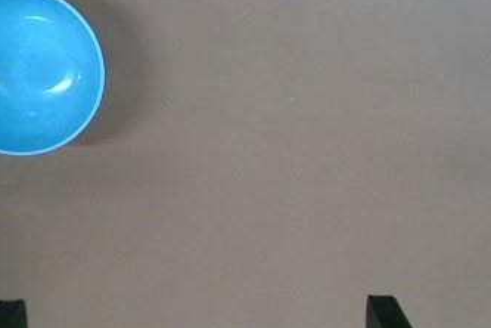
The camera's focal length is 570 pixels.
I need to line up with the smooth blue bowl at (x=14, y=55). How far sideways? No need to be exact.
178 millimetres left
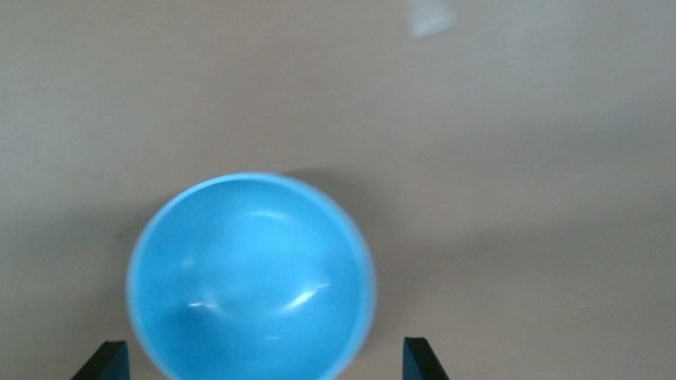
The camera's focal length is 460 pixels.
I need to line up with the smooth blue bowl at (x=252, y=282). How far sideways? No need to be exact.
19 millimetres left
